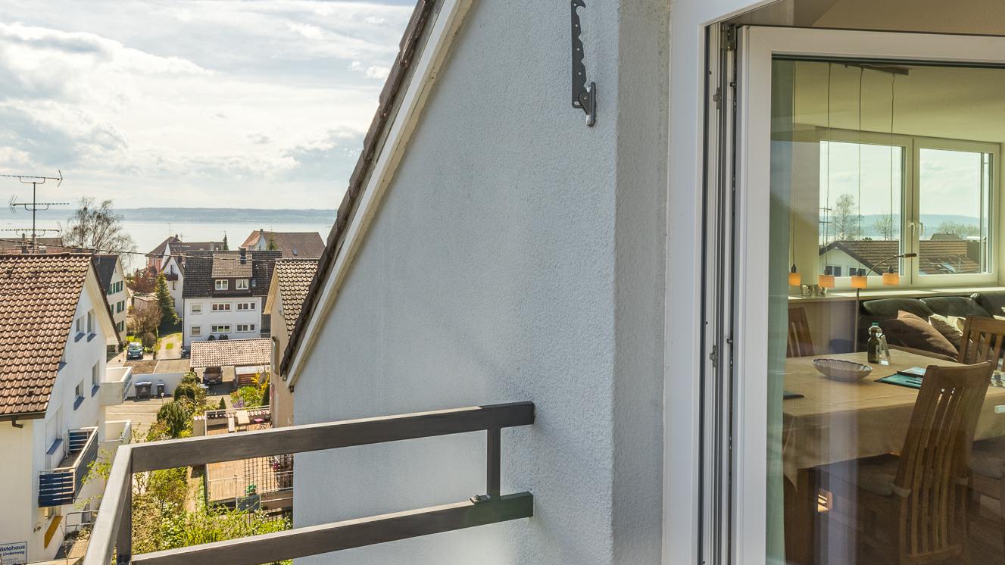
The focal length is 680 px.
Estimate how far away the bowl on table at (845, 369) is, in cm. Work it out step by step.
Edges: (813, 364), (871, 369)
Real size ≈ 11.8 cm
Apparent size = sqrt((871 - 813)^2 + (369 - 364)^2) = 58 px
Depth = focal length * real size / apparent size = 680 * 11.8 / 58 = 138.3 cm
